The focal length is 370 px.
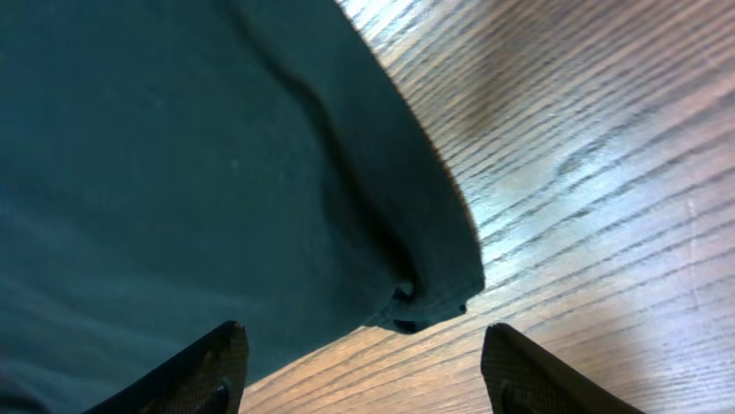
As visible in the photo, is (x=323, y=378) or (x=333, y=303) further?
(x=323, y=378)

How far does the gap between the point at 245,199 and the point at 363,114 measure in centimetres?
6.5

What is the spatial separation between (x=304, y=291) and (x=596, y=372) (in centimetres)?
14.2

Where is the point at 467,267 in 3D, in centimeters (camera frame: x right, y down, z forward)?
(4.3, 2.5, 15.4)

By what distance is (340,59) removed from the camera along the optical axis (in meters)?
0.119

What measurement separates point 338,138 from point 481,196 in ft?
0.184

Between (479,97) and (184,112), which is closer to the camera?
(479,97)

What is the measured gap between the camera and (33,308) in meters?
0.244

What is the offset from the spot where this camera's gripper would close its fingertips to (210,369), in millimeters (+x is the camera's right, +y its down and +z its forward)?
(-31, -2, -20)

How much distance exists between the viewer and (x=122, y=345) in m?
0.247

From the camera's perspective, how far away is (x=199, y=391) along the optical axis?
7.0cm

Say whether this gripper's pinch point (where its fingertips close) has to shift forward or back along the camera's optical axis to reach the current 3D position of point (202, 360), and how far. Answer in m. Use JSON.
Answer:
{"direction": "back", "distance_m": 0.024}

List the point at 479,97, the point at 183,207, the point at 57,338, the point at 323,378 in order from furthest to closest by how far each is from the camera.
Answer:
the point at 57,338 > the point at 323,378 > the point at 183,207 > the point at 479,97

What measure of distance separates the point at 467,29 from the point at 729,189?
97 millimetres

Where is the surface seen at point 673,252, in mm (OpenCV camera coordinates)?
(111, 17, 132)

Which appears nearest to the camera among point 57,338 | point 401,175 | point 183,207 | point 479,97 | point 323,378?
point 479,97

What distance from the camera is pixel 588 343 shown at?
0.537 feet

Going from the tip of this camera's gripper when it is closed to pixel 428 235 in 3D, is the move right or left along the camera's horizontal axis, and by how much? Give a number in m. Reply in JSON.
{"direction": "right", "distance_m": 0.026}

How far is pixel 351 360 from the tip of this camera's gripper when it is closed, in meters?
0.122

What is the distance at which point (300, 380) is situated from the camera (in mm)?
227

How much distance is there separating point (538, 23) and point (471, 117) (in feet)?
0.104

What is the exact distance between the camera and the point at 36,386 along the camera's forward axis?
0.311 m

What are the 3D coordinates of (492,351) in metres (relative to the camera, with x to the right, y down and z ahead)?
(0.031, 0.035, 0.089)

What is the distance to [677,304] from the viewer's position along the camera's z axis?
0.143 m

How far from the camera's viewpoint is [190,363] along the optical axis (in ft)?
0.225

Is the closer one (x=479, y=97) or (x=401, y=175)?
(x=479, y=97)

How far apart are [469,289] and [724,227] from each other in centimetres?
8.8
